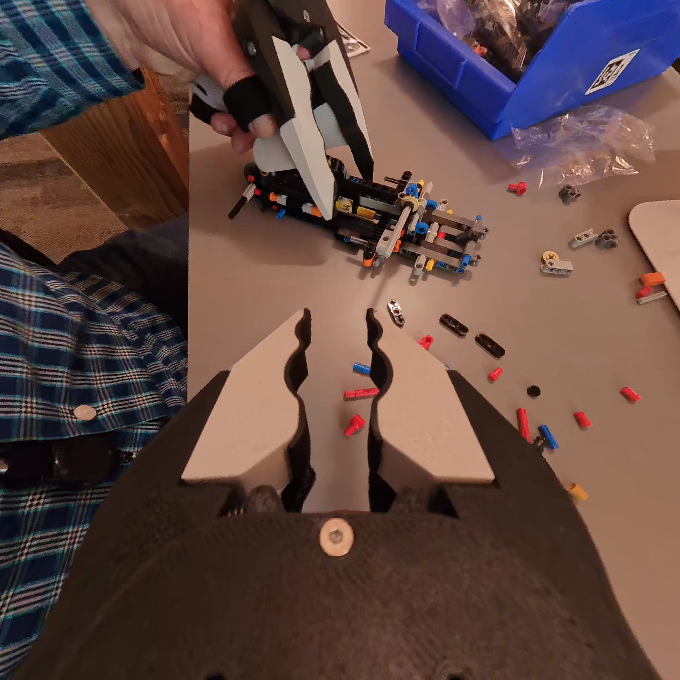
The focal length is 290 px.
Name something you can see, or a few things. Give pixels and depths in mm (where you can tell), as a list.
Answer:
- chassis (404, 228)
- blue pin (361, 368): 203 mm
- crumpled plastic bag (581, 143): 282 mm
- grey beam (555, 263): 234 mm
- red pin (360, 393): 197 mm

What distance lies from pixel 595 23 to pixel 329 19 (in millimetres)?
205

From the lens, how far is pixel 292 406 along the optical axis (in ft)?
0.261

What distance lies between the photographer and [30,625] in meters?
0.140

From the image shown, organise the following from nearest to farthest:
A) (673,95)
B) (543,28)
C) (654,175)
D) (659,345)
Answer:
(659,345) → (543,28) → (654,175) → (673,95)

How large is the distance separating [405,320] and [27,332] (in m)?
0.234

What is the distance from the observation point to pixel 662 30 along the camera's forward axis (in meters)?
0.268

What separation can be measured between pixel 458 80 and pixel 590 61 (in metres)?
0.113

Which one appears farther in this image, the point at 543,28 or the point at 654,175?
the point at 654,175

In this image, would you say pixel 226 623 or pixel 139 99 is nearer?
pixel 226 623

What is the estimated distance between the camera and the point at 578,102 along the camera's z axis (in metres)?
0.311

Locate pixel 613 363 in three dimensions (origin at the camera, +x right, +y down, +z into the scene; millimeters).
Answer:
(202, 18, 211)

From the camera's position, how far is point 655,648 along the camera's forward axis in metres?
0.152

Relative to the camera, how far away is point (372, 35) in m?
0.372

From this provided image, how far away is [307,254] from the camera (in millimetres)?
245

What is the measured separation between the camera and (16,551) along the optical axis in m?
0.134

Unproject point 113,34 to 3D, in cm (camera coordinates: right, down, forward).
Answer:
(-14.9, -20.1, 18.8)

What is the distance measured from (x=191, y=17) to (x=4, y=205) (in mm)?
1807
